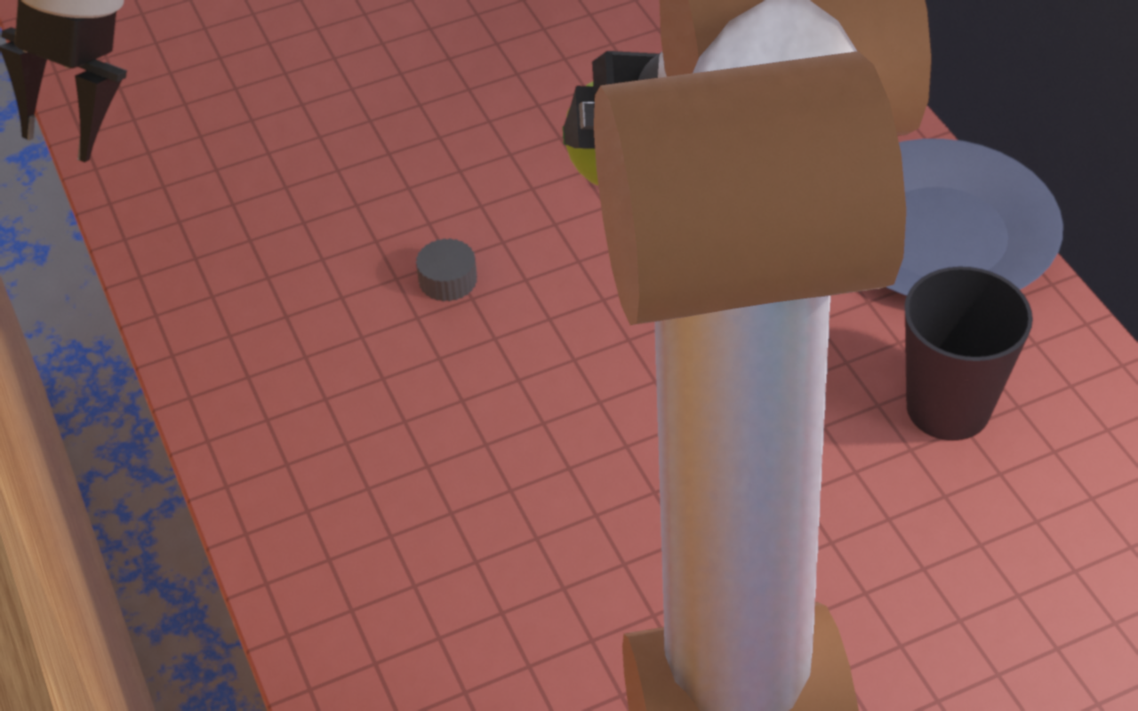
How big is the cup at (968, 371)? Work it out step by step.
True size ~ 12.2 cm
Edges: (968, 267), (968, 438)
Size in pixels = 438 - 267 = 171 px
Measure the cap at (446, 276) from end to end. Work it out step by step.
True size ~ 5.0 cm
Edges: (443, 238), (449, 300)
Size in pixels = sqrt((449 - 443)**2 + (300 - 238)**2) = 62 px
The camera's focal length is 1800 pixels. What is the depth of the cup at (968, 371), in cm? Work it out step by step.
Distance from the camera = focal length * true size / size in pixels = 1800 * 12.2 / 171 = 128.4 cm
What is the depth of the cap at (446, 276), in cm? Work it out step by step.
Distance from the camera = focal length * true size / size in pixels = 1800 * 5.0 / 62 = 145.2 cm
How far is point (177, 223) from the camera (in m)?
1.443
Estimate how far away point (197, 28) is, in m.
1.602
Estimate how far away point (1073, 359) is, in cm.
132.6
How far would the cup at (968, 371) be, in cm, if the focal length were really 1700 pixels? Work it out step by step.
Distance from the camera = focal length * true size / size in pixels = 1700 * 12.2 / 171 = 121.3 cm
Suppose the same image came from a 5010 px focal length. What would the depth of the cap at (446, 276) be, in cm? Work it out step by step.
Distance from the camera = focal length * true size / size in pixels = 5010 * 5.0 / 62 = 404.0 cm
